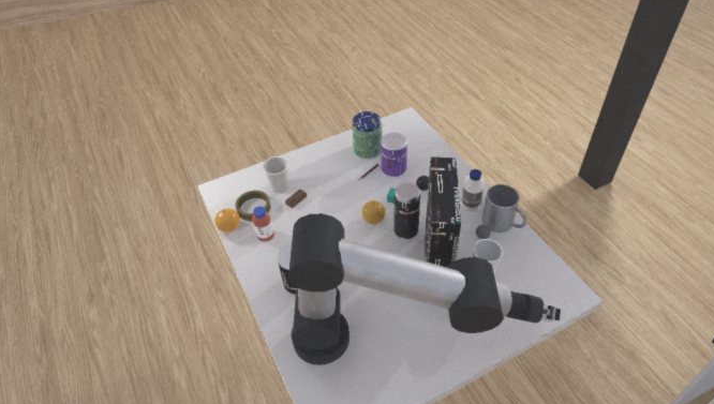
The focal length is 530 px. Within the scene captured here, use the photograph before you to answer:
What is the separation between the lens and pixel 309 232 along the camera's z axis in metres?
0.934

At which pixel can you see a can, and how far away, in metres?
(393, 154), 1.456 metres

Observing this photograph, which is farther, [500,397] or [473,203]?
[500,397]

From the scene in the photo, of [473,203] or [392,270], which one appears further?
[473,203]

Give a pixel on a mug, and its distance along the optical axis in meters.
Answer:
[502,215], 1.322 meters

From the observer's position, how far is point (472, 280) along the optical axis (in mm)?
962

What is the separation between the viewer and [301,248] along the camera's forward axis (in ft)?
3.011

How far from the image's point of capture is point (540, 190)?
8.177 ft

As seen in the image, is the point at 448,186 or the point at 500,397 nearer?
the point at 448,186

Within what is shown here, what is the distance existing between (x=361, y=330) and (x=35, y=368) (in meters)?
1.478

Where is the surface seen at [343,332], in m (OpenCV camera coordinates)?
(-0.029, 0.282, 1.164)

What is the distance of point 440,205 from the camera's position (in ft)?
3.513

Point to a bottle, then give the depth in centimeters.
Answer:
[263, 224], 133.8 centimeters

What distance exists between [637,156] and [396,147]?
5.689 ft

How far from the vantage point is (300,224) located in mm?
957

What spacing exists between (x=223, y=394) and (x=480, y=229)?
3.745 ft

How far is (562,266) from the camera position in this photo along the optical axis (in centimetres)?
129.3

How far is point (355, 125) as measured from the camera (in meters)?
1.505

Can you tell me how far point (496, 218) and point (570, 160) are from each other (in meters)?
1.487

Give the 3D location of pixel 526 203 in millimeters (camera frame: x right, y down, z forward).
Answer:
(781, 5, 2443)
